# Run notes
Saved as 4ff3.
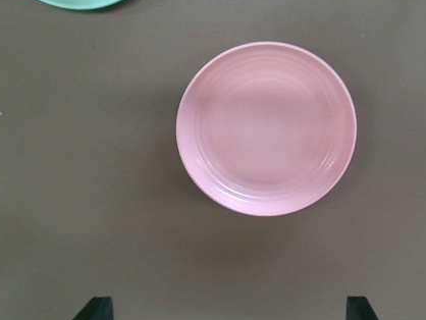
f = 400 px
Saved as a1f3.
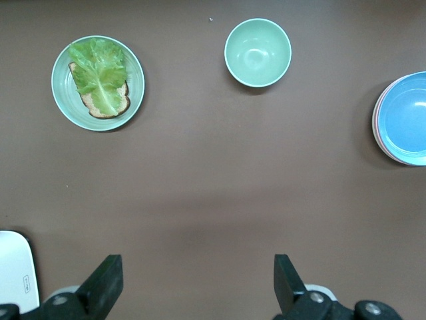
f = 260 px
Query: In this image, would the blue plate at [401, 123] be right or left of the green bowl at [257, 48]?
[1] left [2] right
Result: 2
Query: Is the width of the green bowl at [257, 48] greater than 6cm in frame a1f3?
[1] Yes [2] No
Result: 1
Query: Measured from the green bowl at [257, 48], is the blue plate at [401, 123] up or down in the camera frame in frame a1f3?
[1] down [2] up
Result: 1
